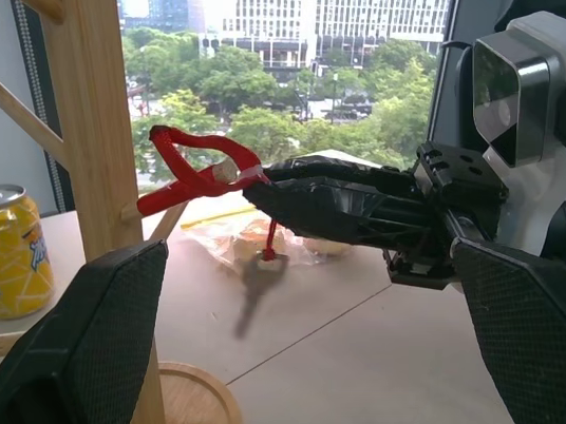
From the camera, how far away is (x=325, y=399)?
31.0 cm

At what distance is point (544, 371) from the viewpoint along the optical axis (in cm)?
6.8

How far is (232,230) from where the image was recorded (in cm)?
48.8

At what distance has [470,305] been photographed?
9.5cm

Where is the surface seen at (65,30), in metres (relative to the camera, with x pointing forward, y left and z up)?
(0.153, 0.080, 0.067)

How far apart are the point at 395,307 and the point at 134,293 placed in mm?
378

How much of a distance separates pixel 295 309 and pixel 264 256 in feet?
0.286

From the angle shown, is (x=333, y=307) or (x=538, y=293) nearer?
(x=538, y=293)

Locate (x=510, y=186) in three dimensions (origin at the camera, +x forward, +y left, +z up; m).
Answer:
(0.170, -0.092, 0.010)

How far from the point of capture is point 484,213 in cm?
16.4

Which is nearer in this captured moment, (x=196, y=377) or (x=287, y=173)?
(x=287, y=173)

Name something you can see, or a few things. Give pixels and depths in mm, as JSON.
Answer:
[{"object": "small key", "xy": [258, 286], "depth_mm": 446}]

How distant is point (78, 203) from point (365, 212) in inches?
4.97

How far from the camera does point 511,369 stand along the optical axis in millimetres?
77

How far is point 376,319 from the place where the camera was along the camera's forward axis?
1.320 ft

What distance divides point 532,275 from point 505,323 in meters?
0.012

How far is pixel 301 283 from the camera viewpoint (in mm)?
455

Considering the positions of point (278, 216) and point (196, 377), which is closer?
point (278, 216)
